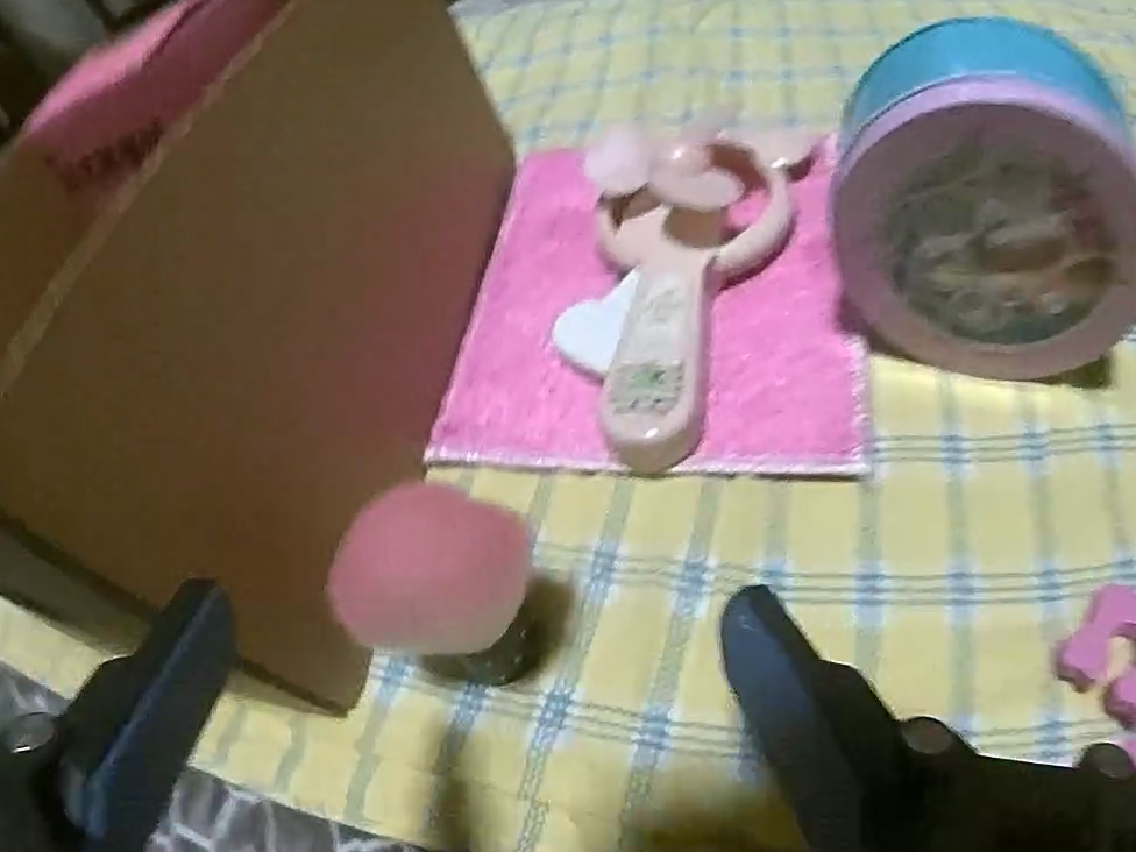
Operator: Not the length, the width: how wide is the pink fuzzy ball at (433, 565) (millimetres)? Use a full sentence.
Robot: The pink fuzzy ball at (433, 565) has a width of 45 millimetres.
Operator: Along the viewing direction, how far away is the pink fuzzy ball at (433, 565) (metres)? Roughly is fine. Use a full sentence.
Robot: Measured from the camera, the pink fuzzy ball at (433, 565) is 0.16 metres away.
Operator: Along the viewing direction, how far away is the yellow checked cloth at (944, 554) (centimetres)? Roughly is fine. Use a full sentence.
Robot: Relative to the camera, the yellow checked cloth at (944, 554) sits at a depth of 17 centimetres.
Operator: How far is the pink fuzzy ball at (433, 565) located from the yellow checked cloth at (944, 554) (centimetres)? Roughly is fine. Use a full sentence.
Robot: distance from the pink fuzzy ball at (433, 565) to the yellow checked cloth at (944, 554) is roughly 15 centimetres
